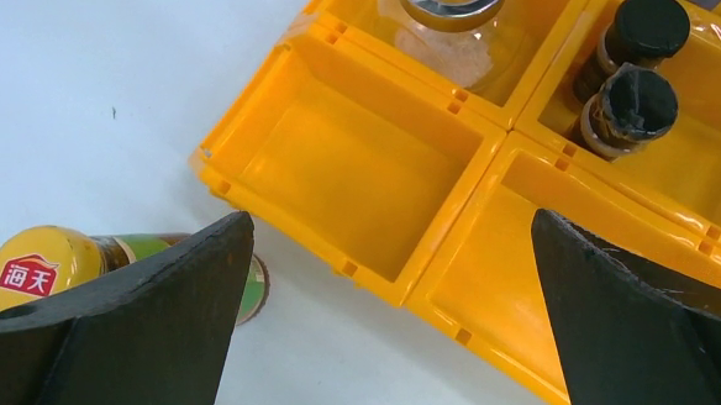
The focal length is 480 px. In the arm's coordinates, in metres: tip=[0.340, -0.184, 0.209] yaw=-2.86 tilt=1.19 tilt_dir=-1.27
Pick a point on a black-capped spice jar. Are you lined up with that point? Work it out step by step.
Black-capped spice jar: at (632, 112)
Spot straight below the gripper: (406, 265)
Error right in the picture ~ 0.120 m
Error up in the picture ~ 0.074 m
Picture right, in the arm's axes = (cos(yaw), sin(yaw)) = (cos(-2.86), sin(-2.86)) = (-0.961, -0.278)
Picture up, in the arm's axes = (-sin(yaw), cos(yaw)) = (0.278, -0.961)
Move = error right * picture right + error up * picture up = 0.120 * (-0.961, -0.278) + 0.074 * (0.278, -0.961) = (-0.095, -0.104) m
Target = tip + move = (0.340, -0.184) + (-0.095, -0.104) = (0.245, -0.288) m
Distance to move = sqrt((-0.095)**2 + (-0.104)**2) = 0.141 m
Lined up (within 0.02 m)? 0.141 >= 0.02, so no
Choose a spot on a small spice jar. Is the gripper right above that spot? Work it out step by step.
Small spice jar: at (648, 30)
Spot straight below the gripper: (406, 265)
Error right in the picture ~ 0.137 m
Error up in the picture ~ 0.125 m
Picture right, in the arm's axes = (cos(yaw), sin(yaw)) = (cos(-2.86), sin(-2.86)) = (-0.961, -0.278)
Picture up, in the arm's axes = (-sin(yaw), cos(yaw)) = (0.278, -0.961)
Move = error right * picture right + error up * picture up = 0.137 * (-0.961, -0.278) + 0.125 * (0.278, -0.961) = (-0.097, -0.158) m
Target = tip + move = (0.340, -0.184) + (-0.097, -0.158) = (0.243, -0.342) m
Distance to move = sqrt((-0.097)**2 + (-0.158)**2) = 0.185 m
Lined up (within 0.02 m)? 0.185 >= 0.02, so no
